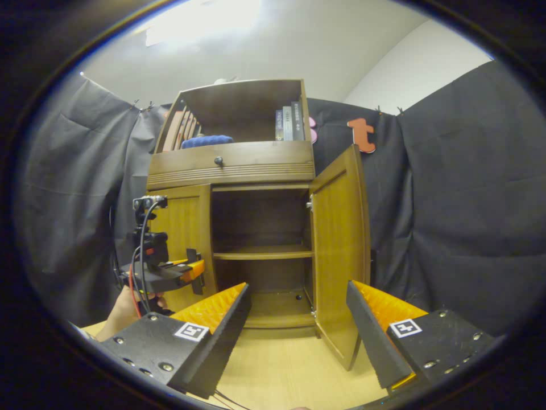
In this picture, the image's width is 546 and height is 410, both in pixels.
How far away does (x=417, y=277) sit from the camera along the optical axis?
30.02 inches

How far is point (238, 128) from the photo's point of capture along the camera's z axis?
0.915 m

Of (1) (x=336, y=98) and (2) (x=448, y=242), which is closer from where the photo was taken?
(2) (x=448, y=242)

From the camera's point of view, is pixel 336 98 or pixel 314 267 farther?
pixel 336 98

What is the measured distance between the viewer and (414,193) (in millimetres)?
884

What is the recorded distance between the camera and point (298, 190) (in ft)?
1.835

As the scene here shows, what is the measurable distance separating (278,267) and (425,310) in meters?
0.958

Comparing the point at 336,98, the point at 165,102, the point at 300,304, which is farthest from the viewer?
the point at 336,98

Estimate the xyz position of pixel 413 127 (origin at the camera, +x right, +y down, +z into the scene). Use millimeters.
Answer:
(935, -622, 874)

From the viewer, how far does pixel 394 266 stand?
0.834m

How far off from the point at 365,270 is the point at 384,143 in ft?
3.604

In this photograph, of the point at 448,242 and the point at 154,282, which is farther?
the point at 448,242

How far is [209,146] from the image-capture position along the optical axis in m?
0.518

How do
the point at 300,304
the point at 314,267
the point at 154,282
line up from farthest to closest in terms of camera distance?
the point at 300,304 → the point at 314,267 → the point at 154,282

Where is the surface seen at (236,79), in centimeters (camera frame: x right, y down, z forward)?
(-22.0, -74.0, 73.1)

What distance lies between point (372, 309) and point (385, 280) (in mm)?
1014

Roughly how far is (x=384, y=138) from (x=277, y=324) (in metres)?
1.302

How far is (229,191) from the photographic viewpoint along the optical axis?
1.684 ft

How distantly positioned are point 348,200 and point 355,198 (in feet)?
0.083

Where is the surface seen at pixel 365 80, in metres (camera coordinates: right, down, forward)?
(1.040, -1.750, 1.507)

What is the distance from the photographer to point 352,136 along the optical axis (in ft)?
3.110

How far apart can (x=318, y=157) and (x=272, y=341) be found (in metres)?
0.980

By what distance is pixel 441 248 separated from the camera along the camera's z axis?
2.080 feet
